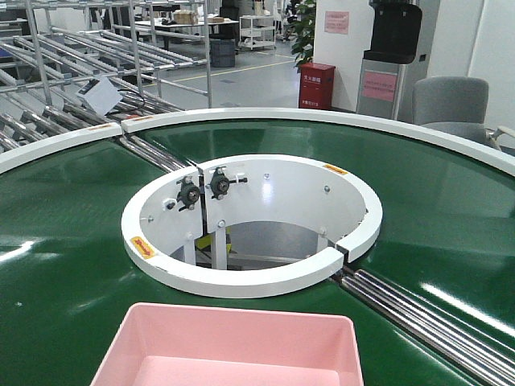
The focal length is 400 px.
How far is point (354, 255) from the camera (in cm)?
82.2
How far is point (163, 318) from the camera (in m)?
0.59
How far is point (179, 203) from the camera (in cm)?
112.9
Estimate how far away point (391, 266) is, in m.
0.84
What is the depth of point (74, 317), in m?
0.71
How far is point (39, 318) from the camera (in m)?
0.71
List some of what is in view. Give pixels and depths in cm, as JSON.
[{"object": "grey upholstered chair", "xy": [456, 105], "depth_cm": 218.3}, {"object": "white control box", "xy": [100, 93], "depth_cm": 191.3}, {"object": "black and steel waste bin", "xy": [387, 77], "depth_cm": 318.2}, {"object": "white inner ring guard", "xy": [329, 201], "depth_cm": 119.1}, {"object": "steel pipe roller rack", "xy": [44, 59], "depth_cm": 202.9}]
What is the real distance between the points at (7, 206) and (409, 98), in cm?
193.2
